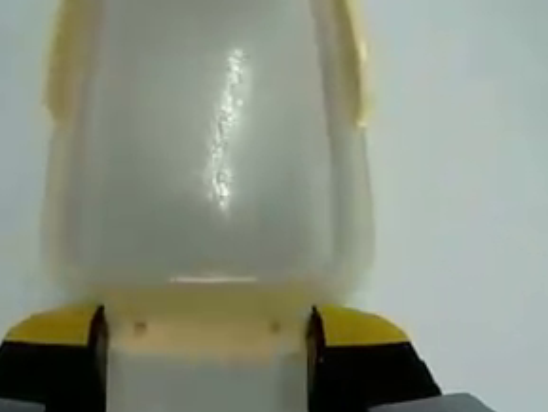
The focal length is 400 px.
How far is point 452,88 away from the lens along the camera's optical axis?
0.16 metres

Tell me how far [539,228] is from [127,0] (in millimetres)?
215

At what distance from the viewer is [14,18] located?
5.37 inches

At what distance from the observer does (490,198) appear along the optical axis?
159mm

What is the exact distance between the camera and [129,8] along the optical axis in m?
0.14

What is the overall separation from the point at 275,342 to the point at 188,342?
1.08 inches

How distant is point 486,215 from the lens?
0.16 metres

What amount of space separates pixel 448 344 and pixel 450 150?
7.9cm

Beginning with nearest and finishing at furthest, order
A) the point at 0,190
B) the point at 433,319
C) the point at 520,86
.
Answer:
the point at 0,190 < the point at 433,319 < the point at 520,86

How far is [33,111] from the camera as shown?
0.437 feet

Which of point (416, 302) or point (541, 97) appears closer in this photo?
point (416, 302)

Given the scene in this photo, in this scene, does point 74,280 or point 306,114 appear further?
point 306,114

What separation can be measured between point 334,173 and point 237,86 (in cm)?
4.9

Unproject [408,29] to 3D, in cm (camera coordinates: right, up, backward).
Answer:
(6.5, 7.7, -16.6)

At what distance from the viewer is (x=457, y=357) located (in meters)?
0.15

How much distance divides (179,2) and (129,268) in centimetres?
10.9

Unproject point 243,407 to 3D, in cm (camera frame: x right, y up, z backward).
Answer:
(-0.8, -7.3, -13.2)

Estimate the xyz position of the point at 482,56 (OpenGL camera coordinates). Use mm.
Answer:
(107, 67, -171)

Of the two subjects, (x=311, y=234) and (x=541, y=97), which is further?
(x=541, y=97)

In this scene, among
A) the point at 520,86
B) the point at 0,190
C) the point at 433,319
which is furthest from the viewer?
the point at 520,86

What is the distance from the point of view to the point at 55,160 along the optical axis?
13.2 cm

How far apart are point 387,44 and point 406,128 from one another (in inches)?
1.53

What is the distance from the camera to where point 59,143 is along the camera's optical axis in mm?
133
